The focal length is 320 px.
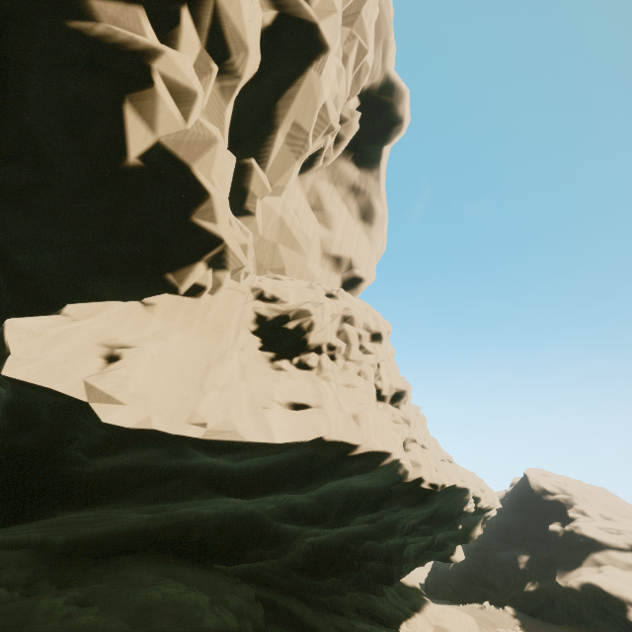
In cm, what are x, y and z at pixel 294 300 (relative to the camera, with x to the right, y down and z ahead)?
(-93, -67, 1389)

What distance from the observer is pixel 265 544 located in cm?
1327

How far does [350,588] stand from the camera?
18.9m

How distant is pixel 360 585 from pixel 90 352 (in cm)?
2028

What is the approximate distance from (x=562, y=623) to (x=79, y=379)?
58773 millimetres

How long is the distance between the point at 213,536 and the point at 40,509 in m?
9.69

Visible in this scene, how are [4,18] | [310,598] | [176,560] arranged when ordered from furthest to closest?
[310,598] → [176,560] → [4,18]

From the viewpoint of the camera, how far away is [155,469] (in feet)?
17.9

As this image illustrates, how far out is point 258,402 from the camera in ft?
22.7

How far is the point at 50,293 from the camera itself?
9.46m

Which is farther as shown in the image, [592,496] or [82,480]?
[592,496]

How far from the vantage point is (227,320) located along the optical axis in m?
11.1

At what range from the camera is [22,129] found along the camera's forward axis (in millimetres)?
7855

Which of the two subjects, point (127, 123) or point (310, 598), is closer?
point (127, 123)

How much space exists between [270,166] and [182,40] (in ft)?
21.2

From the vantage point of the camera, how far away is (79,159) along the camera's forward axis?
8203 mm

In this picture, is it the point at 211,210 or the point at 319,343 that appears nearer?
the point at 211,210

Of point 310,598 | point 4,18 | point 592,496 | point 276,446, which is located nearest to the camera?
point 276,446

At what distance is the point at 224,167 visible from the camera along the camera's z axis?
10.2m

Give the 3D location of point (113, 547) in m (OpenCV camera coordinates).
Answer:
(-7.93, 9.05, 12.35)

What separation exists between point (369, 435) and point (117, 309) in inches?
278

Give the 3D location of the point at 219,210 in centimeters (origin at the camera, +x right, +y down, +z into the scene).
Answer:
(-302, -330, 992)

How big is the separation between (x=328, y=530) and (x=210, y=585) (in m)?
5.49
